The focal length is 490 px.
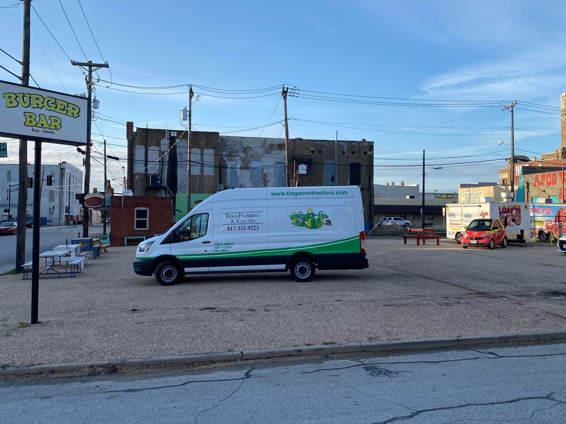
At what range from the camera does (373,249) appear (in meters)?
25.8

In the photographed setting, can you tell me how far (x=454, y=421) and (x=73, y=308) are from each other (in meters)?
8.12

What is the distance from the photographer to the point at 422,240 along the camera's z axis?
33.2 meters

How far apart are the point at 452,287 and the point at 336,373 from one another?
23.2 ft

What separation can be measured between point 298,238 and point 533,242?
2567cm

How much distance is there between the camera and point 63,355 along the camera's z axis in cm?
683

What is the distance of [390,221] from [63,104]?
55.4 m

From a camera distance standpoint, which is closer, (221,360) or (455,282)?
(221,360)

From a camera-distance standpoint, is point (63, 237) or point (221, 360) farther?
point (63, 237)

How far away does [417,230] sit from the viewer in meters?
32.1

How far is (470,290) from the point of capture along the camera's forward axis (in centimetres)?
1174

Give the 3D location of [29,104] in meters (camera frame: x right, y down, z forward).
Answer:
(-4.22, -1.79, 8.19)

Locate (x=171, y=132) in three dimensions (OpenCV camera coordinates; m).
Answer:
(-10.95, -7.78, 47.98)

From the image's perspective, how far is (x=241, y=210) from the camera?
13.7 meters

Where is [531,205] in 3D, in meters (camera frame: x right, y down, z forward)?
(17.38, -0.49, 33.89)

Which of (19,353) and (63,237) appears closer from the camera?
(19,353)

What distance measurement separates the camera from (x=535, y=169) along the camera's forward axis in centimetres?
6069

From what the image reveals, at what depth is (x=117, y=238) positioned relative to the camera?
30.9 metres

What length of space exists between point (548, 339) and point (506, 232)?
24895 mm

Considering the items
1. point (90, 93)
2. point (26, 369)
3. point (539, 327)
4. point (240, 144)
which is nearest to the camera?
point (26, 369)

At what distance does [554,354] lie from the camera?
6808mm

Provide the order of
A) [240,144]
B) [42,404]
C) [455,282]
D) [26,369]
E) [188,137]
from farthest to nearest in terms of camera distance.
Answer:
[240,144]
[188,137]
[455,282]
[26,369]
[42,404]

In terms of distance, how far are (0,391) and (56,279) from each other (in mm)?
9710
